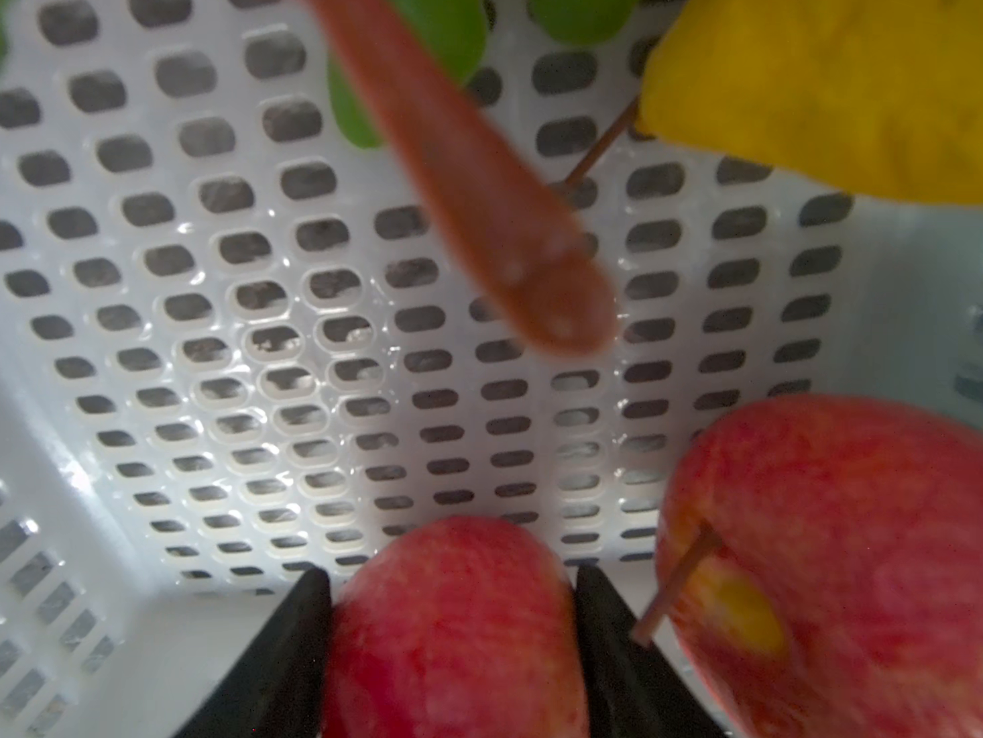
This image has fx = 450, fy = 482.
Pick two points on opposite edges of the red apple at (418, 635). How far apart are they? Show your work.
True span ≈ 4.4 cm
Edge pixels: (332, 635), (574, 635)
Apparent span = 574 - 332 = 242 px
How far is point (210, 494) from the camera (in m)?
0.12
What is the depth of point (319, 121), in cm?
7.9
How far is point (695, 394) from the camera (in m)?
0.10
